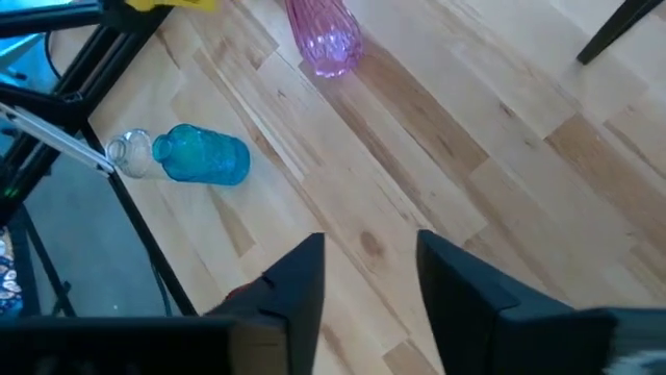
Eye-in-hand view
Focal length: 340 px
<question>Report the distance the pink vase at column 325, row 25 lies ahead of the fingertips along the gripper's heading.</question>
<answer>25.6cm</answer>
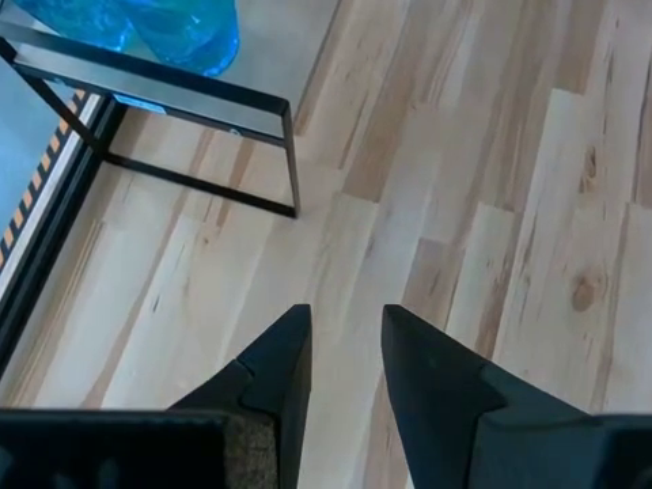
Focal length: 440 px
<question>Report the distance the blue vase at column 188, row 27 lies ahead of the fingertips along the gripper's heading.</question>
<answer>17.1cm</answer>
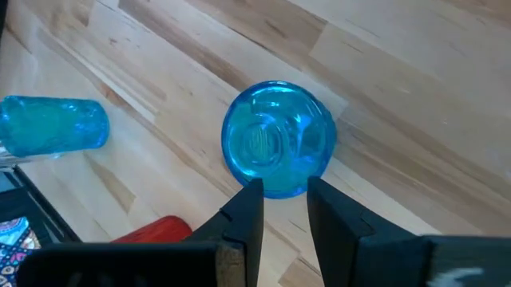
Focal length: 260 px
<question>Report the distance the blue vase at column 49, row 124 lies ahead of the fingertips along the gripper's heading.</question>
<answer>16.0cm</answer>
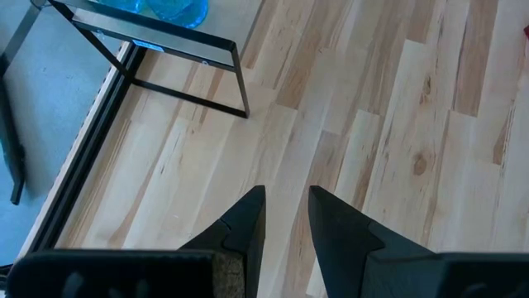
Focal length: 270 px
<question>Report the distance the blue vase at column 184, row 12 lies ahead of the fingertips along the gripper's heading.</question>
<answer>20.0cm</answer>
